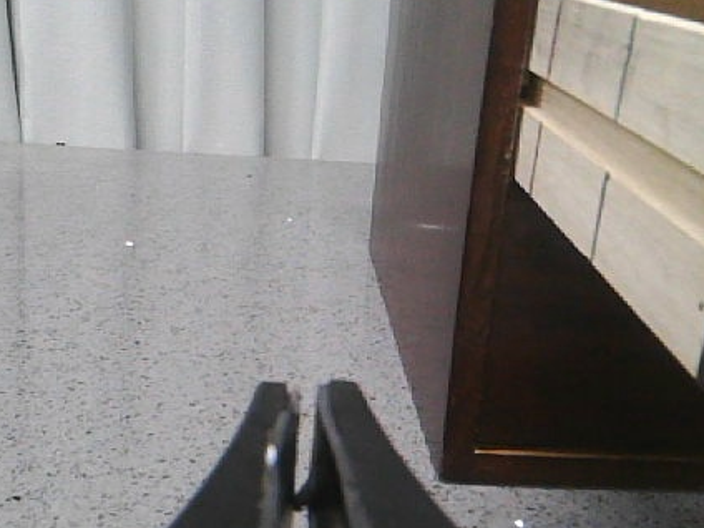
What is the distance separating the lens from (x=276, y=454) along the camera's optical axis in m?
0.091

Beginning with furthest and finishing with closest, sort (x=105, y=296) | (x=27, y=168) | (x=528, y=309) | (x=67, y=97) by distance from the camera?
1. (x=67, y=97)
2. (x=27, y=168)
3. (x=105, y=296)
4. (x=528, y=309)

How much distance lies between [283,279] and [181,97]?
33.2cm

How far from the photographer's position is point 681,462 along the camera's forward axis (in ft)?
1.027

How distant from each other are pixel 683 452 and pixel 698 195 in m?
0.185

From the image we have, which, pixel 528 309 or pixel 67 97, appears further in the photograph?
pixel 67 97

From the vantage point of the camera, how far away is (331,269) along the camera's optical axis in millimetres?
504

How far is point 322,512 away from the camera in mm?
99

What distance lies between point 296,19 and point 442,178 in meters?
0.462

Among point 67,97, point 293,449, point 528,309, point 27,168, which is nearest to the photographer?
point 293,449

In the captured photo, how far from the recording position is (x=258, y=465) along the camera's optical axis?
89 millimetres

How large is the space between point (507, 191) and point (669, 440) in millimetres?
115

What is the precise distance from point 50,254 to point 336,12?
0.360 meters

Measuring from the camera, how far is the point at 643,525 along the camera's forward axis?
0.974 ft

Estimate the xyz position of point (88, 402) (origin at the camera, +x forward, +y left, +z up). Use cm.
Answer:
(34.1, 10.9, -5.7)

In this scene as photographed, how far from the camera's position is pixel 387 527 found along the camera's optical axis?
79 mm

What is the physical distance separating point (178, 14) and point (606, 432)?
0.555 metres

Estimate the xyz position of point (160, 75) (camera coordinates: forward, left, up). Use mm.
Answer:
(738, 177, 174)

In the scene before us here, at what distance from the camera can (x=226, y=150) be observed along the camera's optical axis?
76.3cm

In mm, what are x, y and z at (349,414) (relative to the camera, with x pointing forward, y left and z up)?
(102, 0, -18)

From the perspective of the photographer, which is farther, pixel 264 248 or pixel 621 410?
pixel 264 248

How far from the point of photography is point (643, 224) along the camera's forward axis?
0.579ft

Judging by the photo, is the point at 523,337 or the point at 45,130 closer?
the point at 523,337
